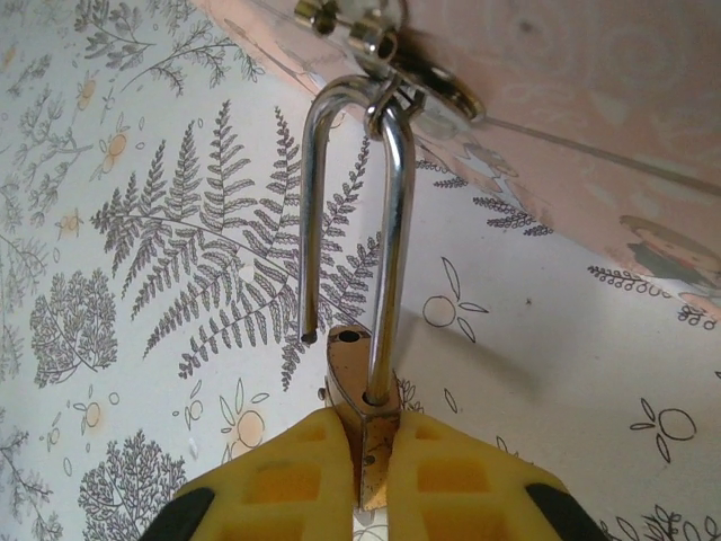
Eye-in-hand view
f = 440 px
Estimate depth: the spot at <346, 460>. Report lengths in inches. Along the camera's viewing axis, the spot at <346, 460> is 2.8 inches out.
What distance separates the padlock at pixel <355, 365> from the camera in inches? The camera is separated from the padlock at pixel <355, 365> by 3.7 inches.
What's the straight distance from the padlock at pixel <355, 365> over to the spot at <460, 245> in inches? Measured in 3D, the distance from the padlock at pixel <355, 365> to the spot at <460, 245> is 1.6 inches.
From where the camera stands, is the spot at <676, 286> or the spot at <281, 348> closer? Checking the spot at <676, 286> against the spot at <281, 348>, the one with less depth is the spot at <676, 286>.
Is the spot at <192, 360> farther from the camera than the spot at <460, 245>, or is it the other way around? Given the spot at <192, 360> and the spot at <460, 245>, the farther one from the lens is the spot at <192, 360>.
Checking: how far is the spot at <25, 397> from my camera right now in inches? The camera sees the spot at <25, 397> at a depth of 7.7 inches.
Is the spot at <274, 185> more than 8 inches from where the picture was taken? Nope
What's the length of the vector from the spot at <676, 286> to the spot at <192, 360> in inches? The segment joining the spot at <676, 286> and the spot at <192, 360> has a length of 5.4 inches.
